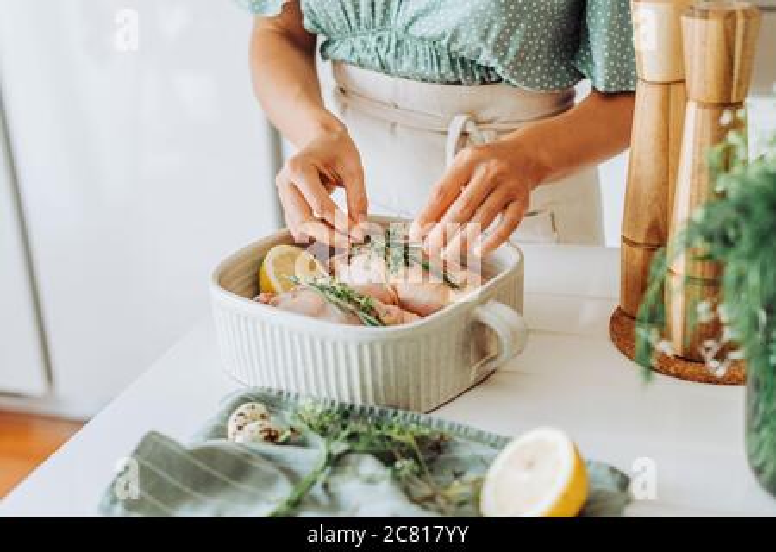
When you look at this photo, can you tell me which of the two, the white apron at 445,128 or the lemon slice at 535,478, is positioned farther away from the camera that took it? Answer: The white apron.
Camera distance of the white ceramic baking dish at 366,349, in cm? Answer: About 119.2 cm.
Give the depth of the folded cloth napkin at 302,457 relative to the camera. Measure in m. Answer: About 1.140 m.
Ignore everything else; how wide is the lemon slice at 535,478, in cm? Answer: About 5.6 cm.
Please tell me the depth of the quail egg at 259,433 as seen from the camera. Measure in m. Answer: About 1.173 m.
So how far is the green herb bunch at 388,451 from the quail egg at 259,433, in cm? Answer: About 10.0 cm.
